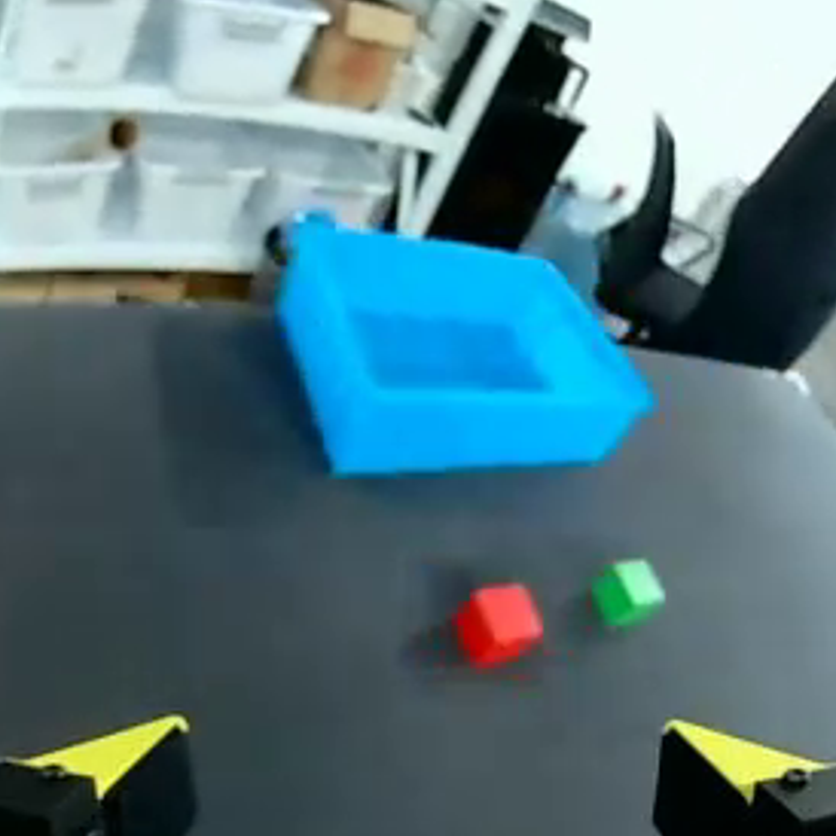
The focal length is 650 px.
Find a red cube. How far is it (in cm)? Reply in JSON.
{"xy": [495, 623], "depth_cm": 31.8}
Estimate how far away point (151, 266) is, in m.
1.37
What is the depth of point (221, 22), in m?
0.94
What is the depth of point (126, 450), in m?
0.33
